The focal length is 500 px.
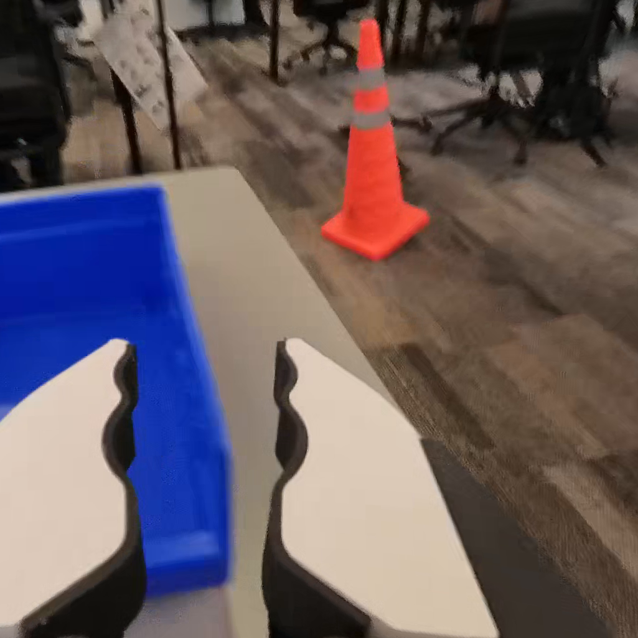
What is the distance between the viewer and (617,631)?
960mm

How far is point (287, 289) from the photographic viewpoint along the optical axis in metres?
0.47

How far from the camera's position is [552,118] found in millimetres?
3144

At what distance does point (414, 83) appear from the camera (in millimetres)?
4133

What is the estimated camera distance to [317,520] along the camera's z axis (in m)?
0.07

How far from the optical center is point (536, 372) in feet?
5.02
